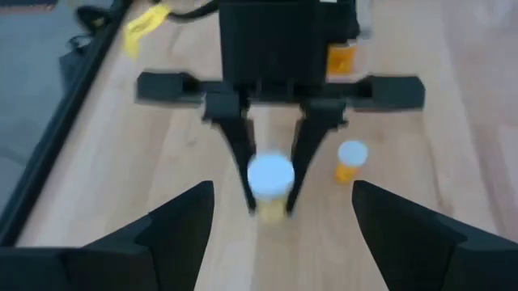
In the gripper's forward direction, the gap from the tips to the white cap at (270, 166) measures 37 millimetres.
